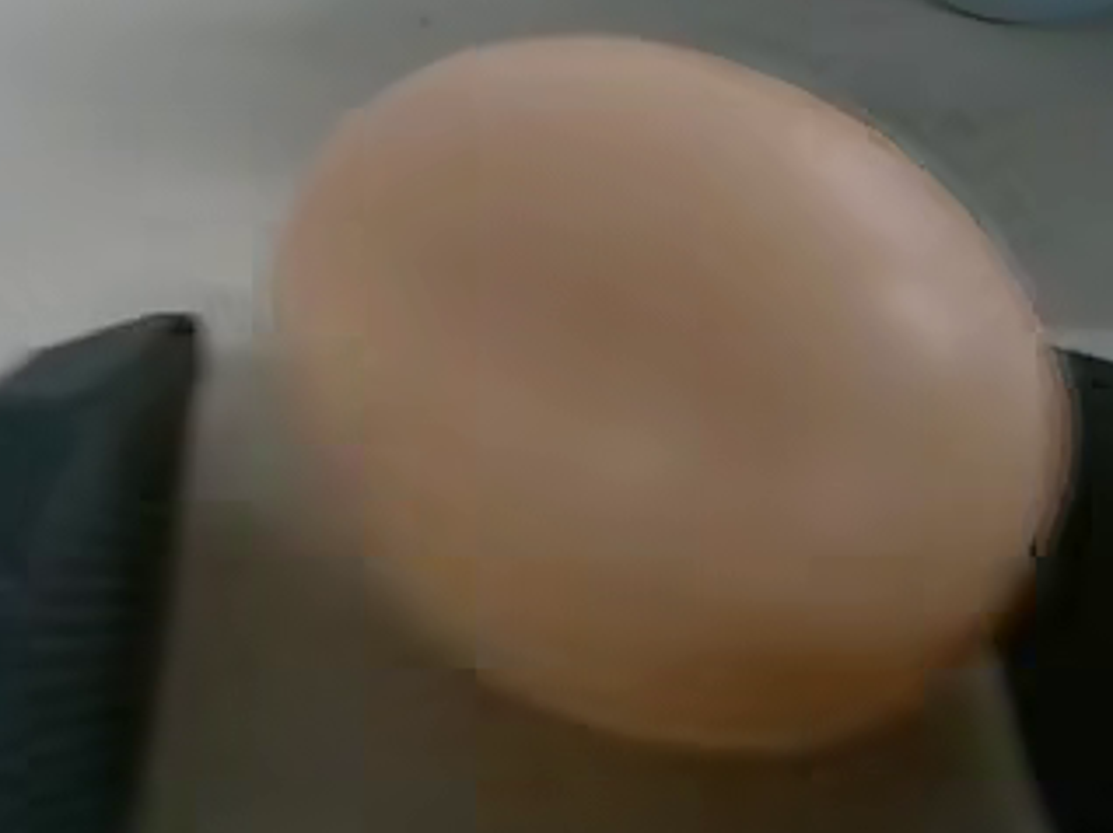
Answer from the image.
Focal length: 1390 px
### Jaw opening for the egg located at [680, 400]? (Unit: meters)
It measures about 0.047 meters.

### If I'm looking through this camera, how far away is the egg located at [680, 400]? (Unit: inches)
Roughly 2.8 inches.

